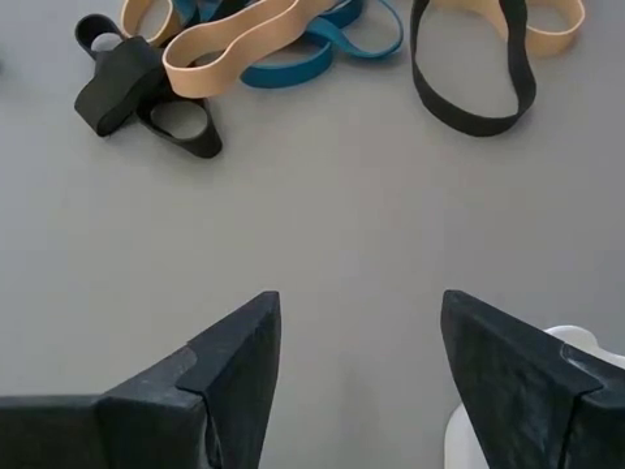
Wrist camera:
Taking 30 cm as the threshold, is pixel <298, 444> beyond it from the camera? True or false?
False

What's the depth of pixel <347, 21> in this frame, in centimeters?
About 25.8 cm

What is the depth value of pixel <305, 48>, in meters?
About 0.253 m

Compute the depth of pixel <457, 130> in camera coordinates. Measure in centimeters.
About 22.5 cm

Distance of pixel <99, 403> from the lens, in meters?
About 0.036 m

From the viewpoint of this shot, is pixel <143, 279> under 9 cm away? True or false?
False

